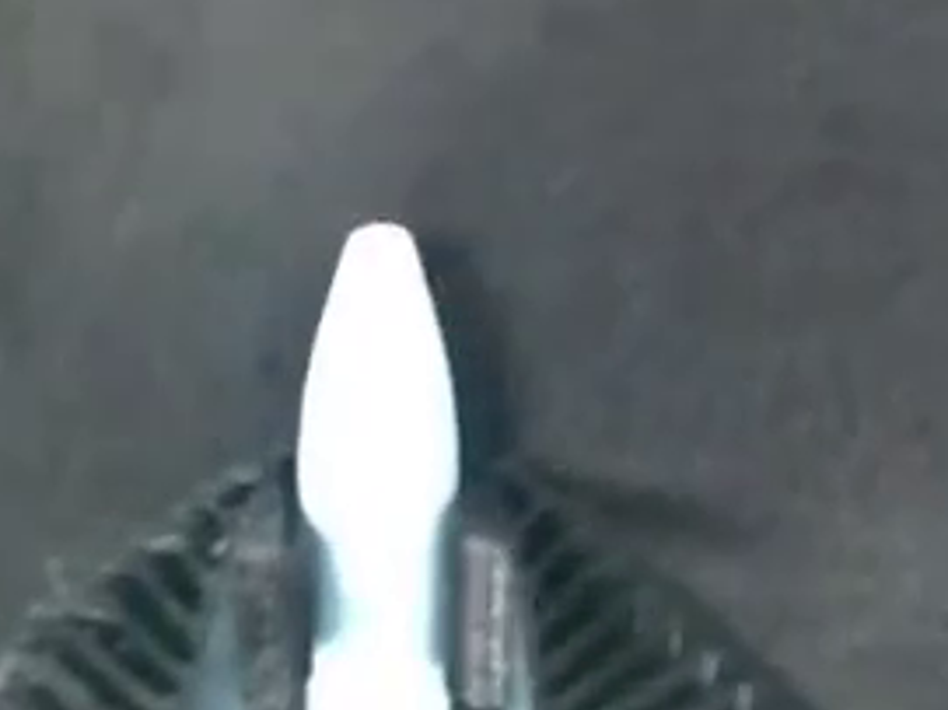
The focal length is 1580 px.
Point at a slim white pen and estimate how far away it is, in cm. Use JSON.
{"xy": [379, 438], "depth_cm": 11.9}
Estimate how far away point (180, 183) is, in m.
0.115
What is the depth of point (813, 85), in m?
0.109
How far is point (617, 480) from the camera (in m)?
0.125
